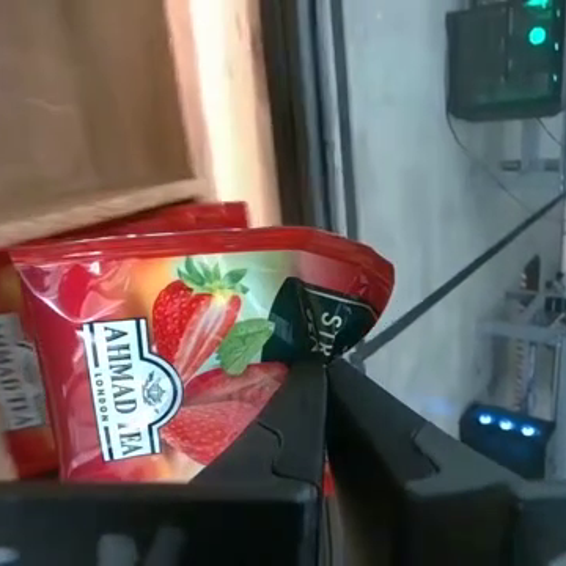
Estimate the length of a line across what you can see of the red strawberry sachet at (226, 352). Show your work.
Real size ≈ 6.2 cm
Edge pixels: (41, 366), (352, 344)
Size in the image = √((352 − 41)² + (366 − 344)²) = 312 px
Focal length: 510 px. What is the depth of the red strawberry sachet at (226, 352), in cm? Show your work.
Distance = focal length × real size / size in the image = 510 × 6.2 / 312 = 10.1 cm
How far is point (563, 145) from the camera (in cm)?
236.3
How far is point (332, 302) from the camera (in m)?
0.107
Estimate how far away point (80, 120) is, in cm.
14.7
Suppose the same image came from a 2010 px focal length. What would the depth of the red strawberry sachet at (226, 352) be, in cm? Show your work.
Distance = focal length × real size / size in the image = 2010 × 6.2 / 312 = 39.9 cm
